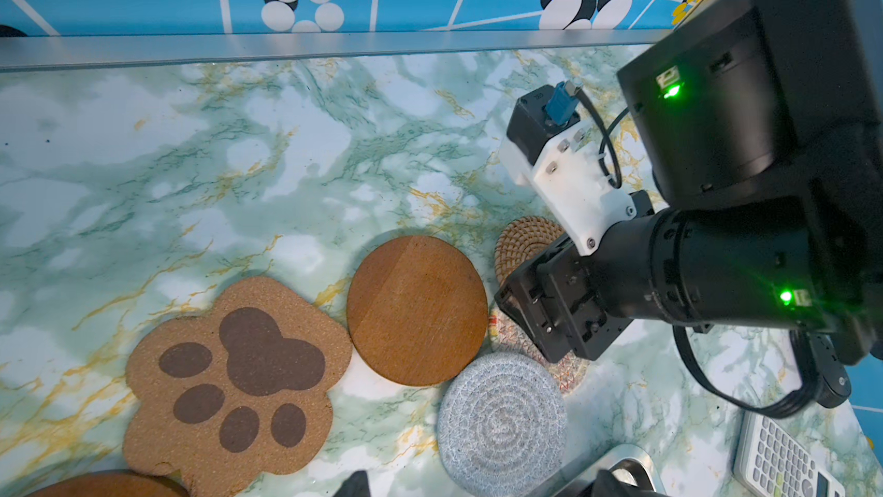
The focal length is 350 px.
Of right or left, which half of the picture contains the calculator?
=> right
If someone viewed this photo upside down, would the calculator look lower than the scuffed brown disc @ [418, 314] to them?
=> no
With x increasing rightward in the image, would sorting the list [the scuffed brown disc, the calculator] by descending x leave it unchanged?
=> no
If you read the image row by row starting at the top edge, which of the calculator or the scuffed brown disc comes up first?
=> the scuffed brown disc
